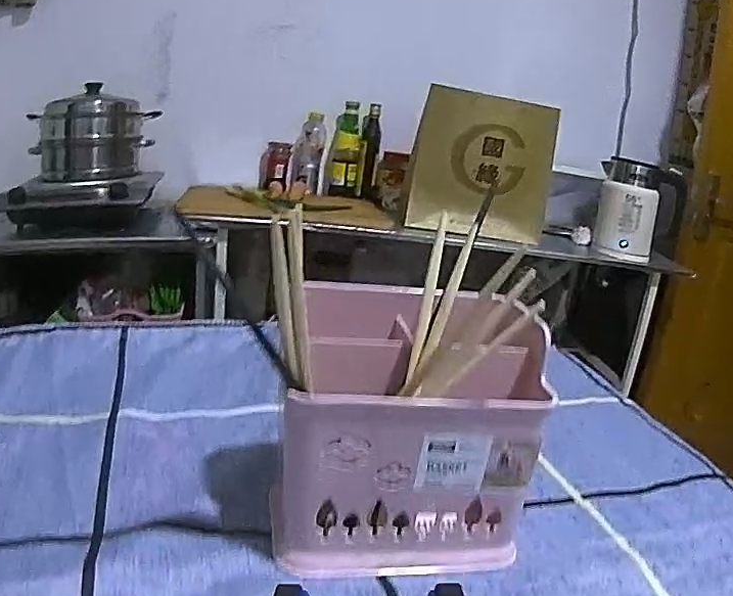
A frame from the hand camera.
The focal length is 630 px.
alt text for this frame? A pink utensil holder with chopsticks on a blue striped cloth, with a cooking counter behind it.
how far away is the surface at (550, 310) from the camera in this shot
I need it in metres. Roughly 1.72 m.
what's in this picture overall A wrist-camera style view of a table with a blue cloth and a pink chopstick holder, with a metal pot, bottles, a gold bag or box and a kettle on counters against the wall.
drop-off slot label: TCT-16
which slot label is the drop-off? The drop-off slot is labelled TCT-16.
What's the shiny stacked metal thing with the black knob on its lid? It's a stainless steel steamer pot.
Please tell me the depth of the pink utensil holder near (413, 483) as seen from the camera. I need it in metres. 0.32 m or so.
